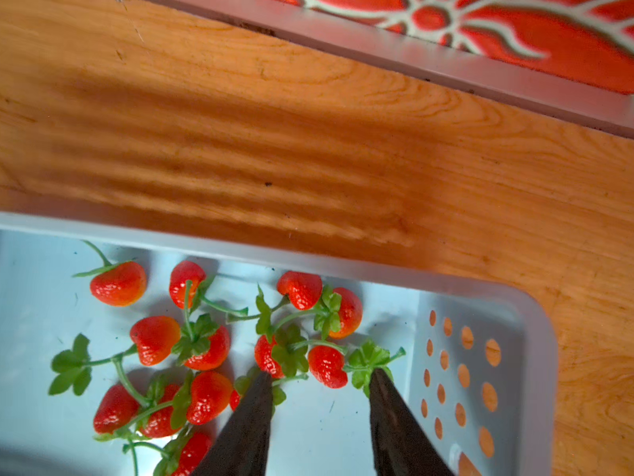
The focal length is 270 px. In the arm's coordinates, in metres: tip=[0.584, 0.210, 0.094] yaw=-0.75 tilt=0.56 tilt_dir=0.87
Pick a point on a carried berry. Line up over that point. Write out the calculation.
Carried berry: pixel (326, 359)
Going straight down, the gripper lands at: (327, 336)
Error right in the picture ≈ -0.001 m
Error up in the picture ≈ -0.012 m
Picture right, in the arm's axes = (cos(yaw), sin(yaw)) = (cos(-0.75), sin(-0.75)) = (0.732, -0.682)
Picture up, in the arm's axes = (-sin(yaw), cos(yaw)) = (0.682, 0.732)
Move = error right × picture right + error up × picture up = -0.001 × (0.732, -0.682) + (-0.012) × (0.682, 0.732) = (-0.009, -0.008) m
Goal = tip + move = (0.584, 0.210) + (-0.009, -0.008) = (0.575, 0.202) m
Length of the move = √((-0.009)² + (-0.008)²) = 0.012 m
Lined up to begin with (within 0.02 m)? 0.012 < 0.02, so yes
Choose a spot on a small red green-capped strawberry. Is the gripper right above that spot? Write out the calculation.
Small red green-capped strawberry: pixel (299, 286)
Going straight down, the gripper lands at: (327, 336)
Error right in the picture ≈ -0.016 m
Error up in the picture ≈ 0.027 m
Picture right, in the arm's axes = (cos(yaw), sin(yaw)) = (cos(-0.75), sin(-0.75)) = (0.732, -0.682)
Picture up, in the arm's axes = (-sin(yaw), cos(yaw)) = (0.682, 0.732)
Move = error right × picture right + error up × picture up = -0.016 × (0.732, -0.682) + 0.027 × (0.682, 0.732) = (0.007, 0.031) m
Goal = tip + move = (0.584, 0.210) + (0.007, 0.031) = (0.591, 0.241) m
Length of the move = √(0.007² + 0.031²) = 0.032 m
Lined up (within 0.02 m)? 0.032 ≥ 0.02, so no
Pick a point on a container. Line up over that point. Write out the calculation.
Container: pixel (14, 442)
Going straight down, the gripper lands at: (327, 336)
Error right in the picture ≈ -0.197 m
Error up in the picture ≈ -0.067 m
Picture right, in the arm's axes = (cos(yaw), sin(yaw)) = (cos(-0.75), sin(-0.75)) = (0.732, -0.682)
Picture up, in the arm's axes = (-sin(yaw), cos(yaw)) = (0.682, 0.732)
Move = error right × picture right + error up × picture up = -0.197 × (0.732, -0.682) + (-0.067) × (0.682, 0.732) = (-0.190, 0.085) m
Goal = tip + move = (0.584, 0.210) + (-0.190, 0.085) = (0.394, 0.295) m
Length of the move = √((-0.190)² + 0.085²) = 0.208 m
Lined up to begin with (within 0.02 m)? 0.208 ≥ 0.02, so no
